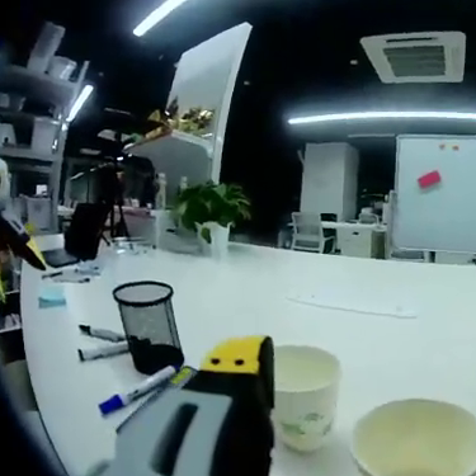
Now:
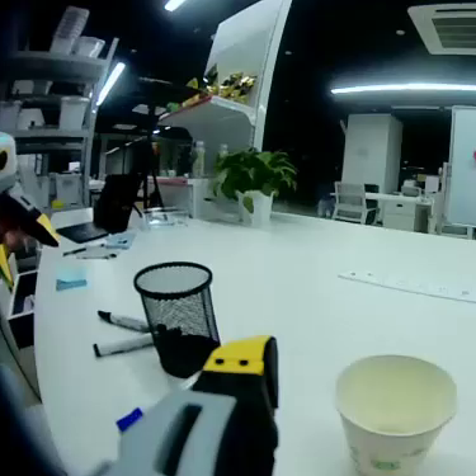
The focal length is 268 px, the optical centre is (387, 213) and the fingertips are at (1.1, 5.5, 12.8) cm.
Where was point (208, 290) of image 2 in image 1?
[171, 308]
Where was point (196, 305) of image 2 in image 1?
[162, 319]
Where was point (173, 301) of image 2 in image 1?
[145, 310]
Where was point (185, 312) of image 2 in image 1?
[154, 326]
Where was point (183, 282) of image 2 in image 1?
[155, 295]
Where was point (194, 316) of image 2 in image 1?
[161, 329]
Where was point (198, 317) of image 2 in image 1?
[164, 330]
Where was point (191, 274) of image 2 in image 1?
[160, 291]
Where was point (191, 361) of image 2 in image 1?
[159, 365]
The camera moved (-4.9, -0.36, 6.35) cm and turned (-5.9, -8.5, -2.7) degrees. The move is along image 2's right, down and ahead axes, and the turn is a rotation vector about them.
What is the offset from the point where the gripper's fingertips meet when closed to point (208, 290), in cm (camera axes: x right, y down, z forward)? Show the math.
Match in image 1: (171, 308)
Lens distortion: too large to triangulate
Depth by eye ≈ 20.3 cm
Right of the camera ≈ -16.7 cm
Down from the camera ≈ 7.2 cm
Offset = (right, down, depth) − fingertips = (-16.7, 7.2, 20.3) − (1.1, 5.5, 12.8) = (-17.8, 1.7, 7.5) cm
Between the fingers? no
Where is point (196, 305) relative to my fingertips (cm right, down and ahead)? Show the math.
Match in image 1: (162, 319)
Lens distortion: too large to triangulate
Depth by eye ≈ 18.2 cm
Right of the camera ≈ -16.9 cm
Down from the camera ≈ 8.1 cm
Offset = (right, down, depth) − fingertips = (-16.9, 8.1, 18.2) − (1.1, 5.5, 12.8) = (-18.0, 2.6, 5.4) cm
Between the fingers? no
